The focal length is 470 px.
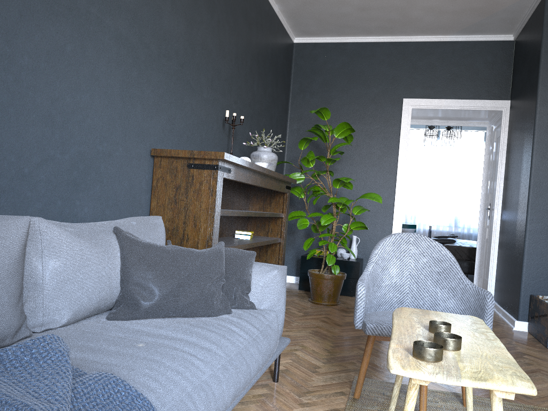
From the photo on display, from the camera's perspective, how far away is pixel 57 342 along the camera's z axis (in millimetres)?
1124

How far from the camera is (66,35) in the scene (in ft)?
6.61

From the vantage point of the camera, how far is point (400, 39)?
553 cm

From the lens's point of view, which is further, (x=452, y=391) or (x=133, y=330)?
(x=452, y=391)

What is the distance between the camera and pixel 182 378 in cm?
133

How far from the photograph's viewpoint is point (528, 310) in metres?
4.13

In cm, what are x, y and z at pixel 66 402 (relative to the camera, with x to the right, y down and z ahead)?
(-41, 37, 94)

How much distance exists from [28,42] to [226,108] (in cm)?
212

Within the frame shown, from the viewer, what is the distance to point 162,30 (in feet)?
9.13

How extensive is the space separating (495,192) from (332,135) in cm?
210

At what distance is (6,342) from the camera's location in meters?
1.36

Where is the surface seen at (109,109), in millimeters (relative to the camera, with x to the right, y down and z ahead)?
(-815, -511, 2350)

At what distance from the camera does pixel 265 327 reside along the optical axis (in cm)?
204

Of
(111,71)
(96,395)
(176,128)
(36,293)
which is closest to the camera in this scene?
(96,395)

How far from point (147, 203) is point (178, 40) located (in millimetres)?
1054

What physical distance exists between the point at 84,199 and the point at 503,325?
3777 millimetres

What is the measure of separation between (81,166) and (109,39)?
2.14ft

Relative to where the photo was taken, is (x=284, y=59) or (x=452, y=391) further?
(x=284, y=59)

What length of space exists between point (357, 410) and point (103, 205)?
1.56 meters

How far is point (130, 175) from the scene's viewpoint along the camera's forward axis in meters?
2.58

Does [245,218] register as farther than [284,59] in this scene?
No

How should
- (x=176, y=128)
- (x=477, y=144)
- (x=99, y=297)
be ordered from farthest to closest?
(x=477, y=144) → (x=176, y=128) → (x=99, y=297)

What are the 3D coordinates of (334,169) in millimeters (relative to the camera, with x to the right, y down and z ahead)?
(725, -526, 5715)
